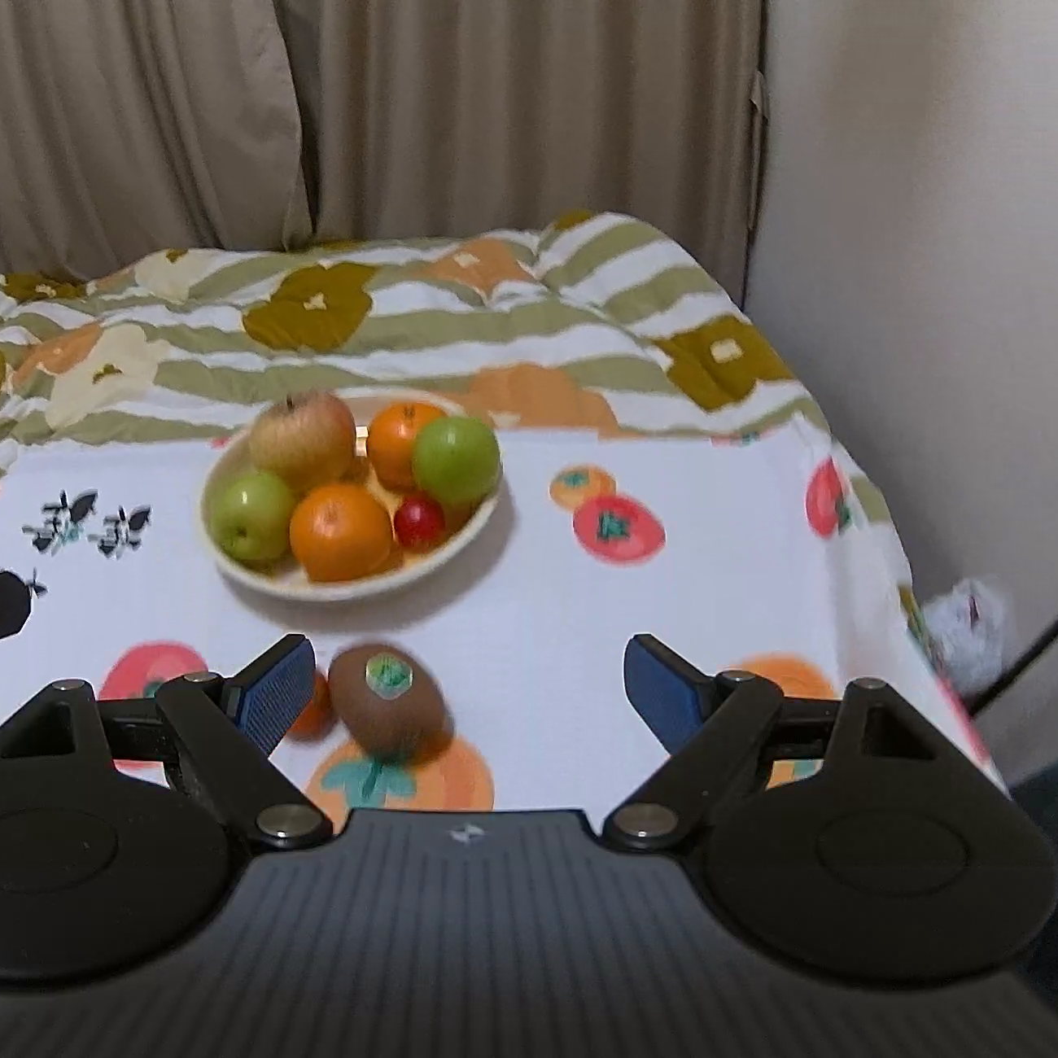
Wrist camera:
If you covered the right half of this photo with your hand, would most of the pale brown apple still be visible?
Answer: Yes.
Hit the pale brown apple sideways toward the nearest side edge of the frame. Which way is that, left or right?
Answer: Left.
